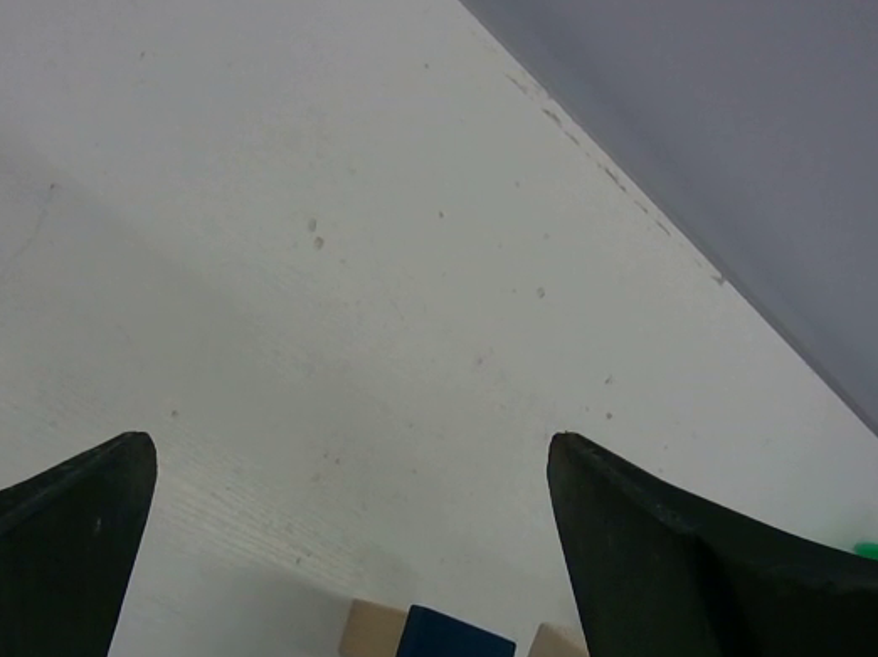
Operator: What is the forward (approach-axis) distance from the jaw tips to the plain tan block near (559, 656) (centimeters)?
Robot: 0.8 centimeters
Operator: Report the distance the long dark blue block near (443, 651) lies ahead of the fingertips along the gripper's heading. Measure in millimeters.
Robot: 28 millimeters
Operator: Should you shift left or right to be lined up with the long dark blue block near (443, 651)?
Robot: right
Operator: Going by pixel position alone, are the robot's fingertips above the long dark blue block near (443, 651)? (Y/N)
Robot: Y
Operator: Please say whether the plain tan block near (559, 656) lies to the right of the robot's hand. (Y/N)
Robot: Y
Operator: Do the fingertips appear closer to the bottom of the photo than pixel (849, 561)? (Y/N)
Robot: N
